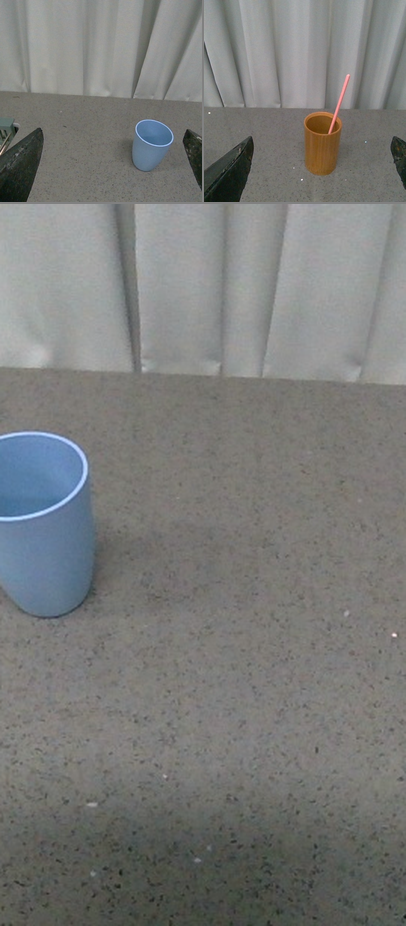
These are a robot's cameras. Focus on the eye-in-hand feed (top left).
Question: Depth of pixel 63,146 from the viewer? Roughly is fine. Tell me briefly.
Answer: Around 44 cm.

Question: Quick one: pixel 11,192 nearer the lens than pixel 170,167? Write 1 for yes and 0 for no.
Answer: 1

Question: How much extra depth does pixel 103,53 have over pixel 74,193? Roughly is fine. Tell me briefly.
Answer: 24 cm.

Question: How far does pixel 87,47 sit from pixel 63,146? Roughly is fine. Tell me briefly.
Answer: About 33 cm apart.

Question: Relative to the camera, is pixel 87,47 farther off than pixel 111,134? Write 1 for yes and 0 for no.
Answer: 1

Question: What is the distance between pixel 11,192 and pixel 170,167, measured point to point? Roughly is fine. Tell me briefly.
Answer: About 42 cm, straight-line.

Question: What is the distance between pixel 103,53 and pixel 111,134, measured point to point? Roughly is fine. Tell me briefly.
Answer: Roughly 28 cm.

